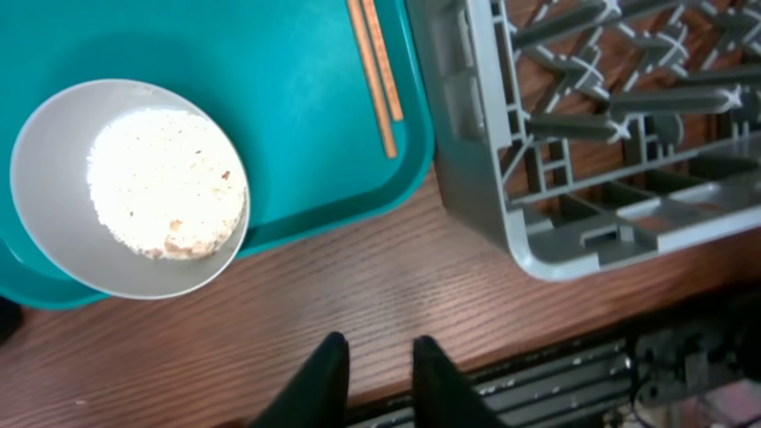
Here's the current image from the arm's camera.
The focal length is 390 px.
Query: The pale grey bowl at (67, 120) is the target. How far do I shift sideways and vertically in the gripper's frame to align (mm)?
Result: 166 millimetres to the left, then 28 millimetres up.
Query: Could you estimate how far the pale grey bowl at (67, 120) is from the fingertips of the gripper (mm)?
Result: About 214 millimetres.
